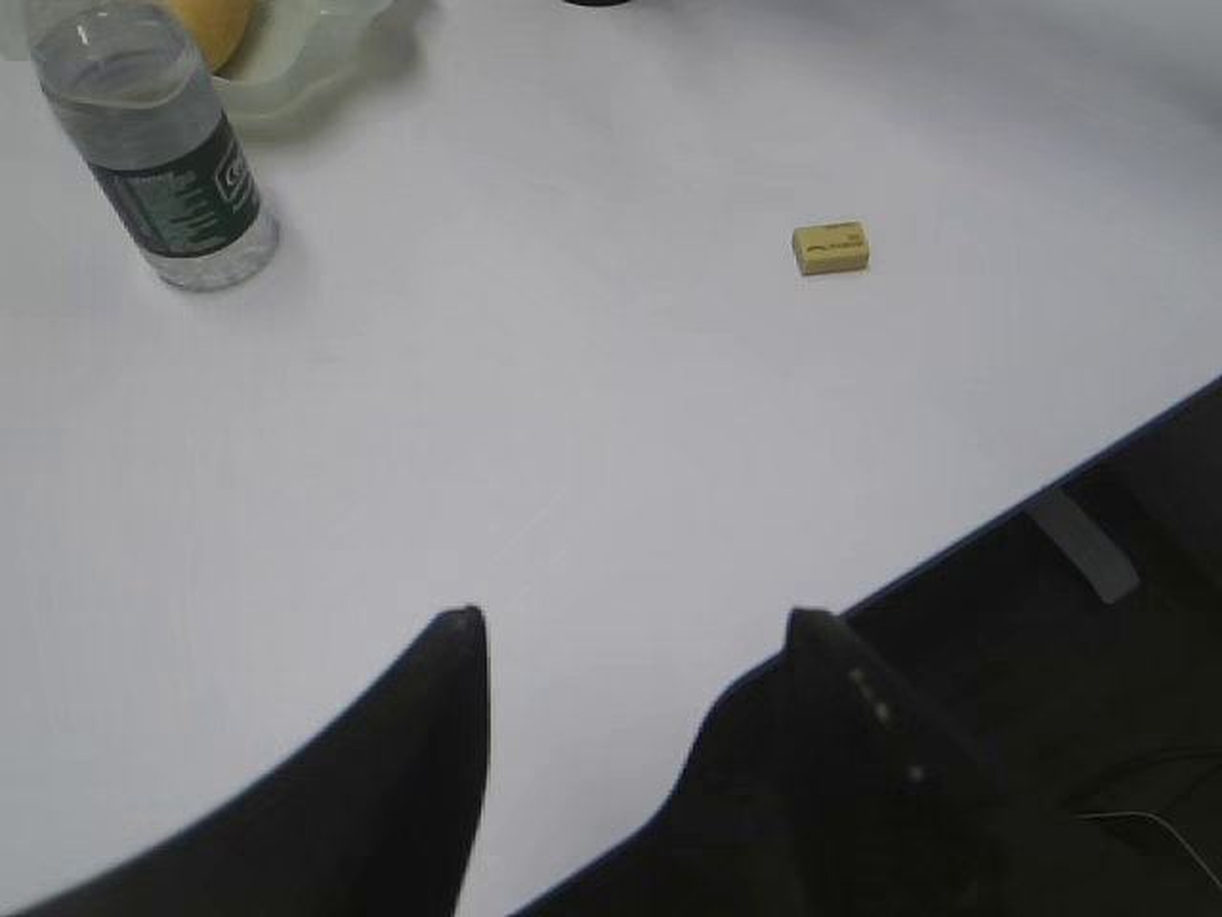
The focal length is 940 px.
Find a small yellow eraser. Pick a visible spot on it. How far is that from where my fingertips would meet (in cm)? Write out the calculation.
Where the fingertips would meet: at (632, 701), depth ≈ 12.0 cm
Small yellow eraser: at (837, 247), depth ≈ 44.0 cm
Forward = object depth - fingertip depth = 44.0 - 12.0 = 32.0 cm
Right of the fingertips ≈ 10.3 cm
Down from the fingertips ≈ -11.8 cm
Straight-line distance = sqrt(forward^2 + right^2 + down^2) = sqrt(32.0^2 + 10.3^2 + (-11.8)^2) = 35.6 cm
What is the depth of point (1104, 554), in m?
1.051
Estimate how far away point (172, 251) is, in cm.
41.3
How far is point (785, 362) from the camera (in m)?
0.416
